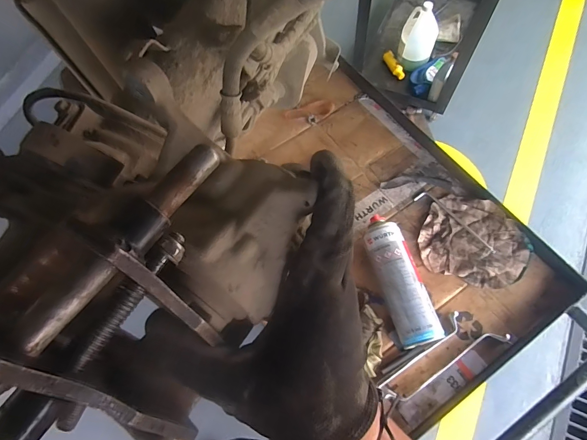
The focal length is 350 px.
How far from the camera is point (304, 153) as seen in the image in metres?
0.721

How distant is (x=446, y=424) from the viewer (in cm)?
122.9

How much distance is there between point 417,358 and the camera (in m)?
0.548

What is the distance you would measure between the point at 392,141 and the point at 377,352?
0.408 m

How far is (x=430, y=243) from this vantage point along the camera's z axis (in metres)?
0.622

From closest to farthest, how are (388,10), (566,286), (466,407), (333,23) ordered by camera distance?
(566,286)
(466,407)
(333,23)
(388,10)

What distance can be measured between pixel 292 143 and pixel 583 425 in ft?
4.339

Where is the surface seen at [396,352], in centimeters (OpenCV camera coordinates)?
(16.5, 21.2, 56.0)

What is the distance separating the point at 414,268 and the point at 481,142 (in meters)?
1.307

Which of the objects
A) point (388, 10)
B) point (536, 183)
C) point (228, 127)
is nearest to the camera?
point (228, 127)

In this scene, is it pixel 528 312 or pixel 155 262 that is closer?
pixel 155 262

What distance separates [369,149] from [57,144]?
609 mm

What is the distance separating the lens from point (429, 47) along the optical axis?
5.215 feet

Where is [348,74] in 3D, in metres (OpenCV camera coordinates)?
(0.121, -0.322, 0.773)

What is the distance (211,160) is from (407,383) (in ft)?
1.714

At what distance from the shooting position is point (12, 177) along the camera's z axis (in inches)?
8.52

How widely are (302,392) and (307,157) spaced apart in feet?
1.907

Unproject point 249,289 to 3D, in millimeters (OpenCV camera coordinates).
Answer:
(-21, 34, 171)

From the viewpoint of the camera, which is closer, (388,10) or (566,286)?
(566,286)

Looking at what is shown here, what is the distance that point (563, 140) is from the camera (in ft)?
5.091

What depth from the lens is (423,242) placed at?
2.055 ft

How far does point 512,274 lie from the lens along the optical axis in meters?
0.584

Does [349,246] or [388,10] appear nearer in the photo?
[349,246]
